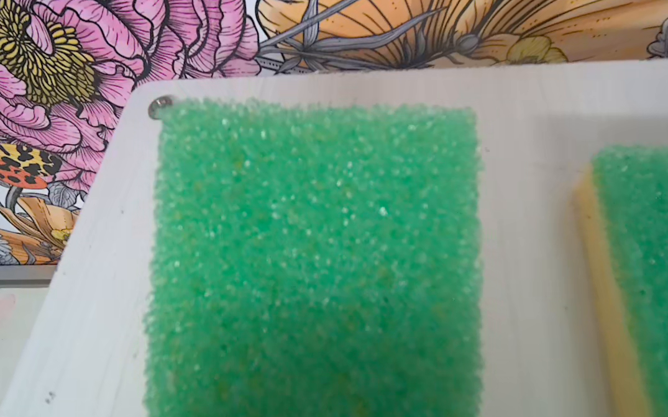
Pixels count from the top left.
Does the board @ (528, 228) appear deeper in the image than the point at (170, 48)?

Nope

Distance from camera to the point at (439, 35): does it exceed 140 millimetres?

Yep

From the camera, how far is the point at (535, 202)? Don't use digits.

One hundred forty-eight millimetres

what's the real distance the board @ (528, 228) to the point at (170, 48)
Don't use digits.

Two hundred eighty millimetres

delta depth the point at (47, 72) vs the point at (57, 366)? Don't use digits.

Two hundred two millimetres

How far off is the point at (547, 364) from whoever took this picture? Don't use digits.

One hundred nineteen millimetres

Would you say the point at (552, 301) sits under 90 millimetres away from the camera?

Nope

